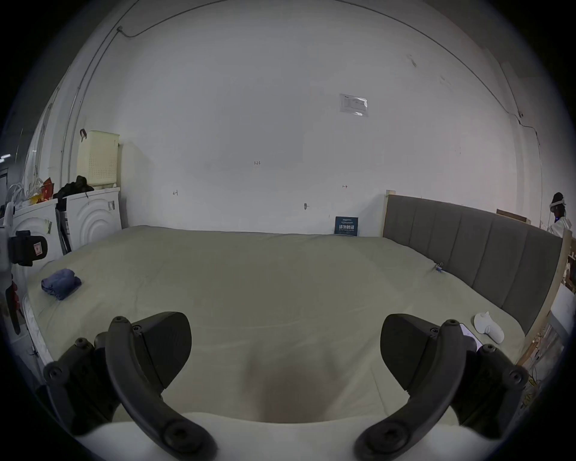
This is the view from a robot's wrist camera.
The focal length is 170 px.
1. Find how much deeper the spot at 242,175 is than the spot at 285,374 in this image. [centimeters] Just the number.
86.3
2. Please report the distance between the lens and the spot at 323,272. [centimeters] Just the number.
60.3
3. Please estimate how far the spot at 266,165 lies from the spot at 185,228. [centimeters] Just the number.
76.8
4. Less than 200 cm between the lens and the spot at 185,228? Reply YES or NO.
YES
